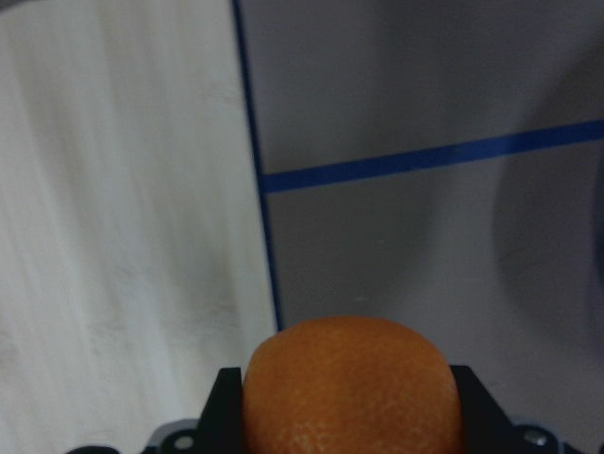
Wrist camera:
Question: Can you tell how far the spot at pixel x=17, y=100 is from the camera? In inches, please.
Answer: ~7.7 in

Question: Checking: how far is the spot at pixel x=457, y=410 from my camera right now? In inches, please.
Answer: ~5.1 in

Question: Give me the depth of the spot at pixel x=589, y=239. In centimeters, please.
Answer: ~24.0 cm

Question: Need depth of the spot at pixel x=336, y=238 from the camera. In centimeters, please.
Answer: ~23.3 cm

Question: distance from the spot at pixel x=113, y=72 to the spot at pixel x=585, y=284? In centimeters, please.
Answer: ~26.8 cm

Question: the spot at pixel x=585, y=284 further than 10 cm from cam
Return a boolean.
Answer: true

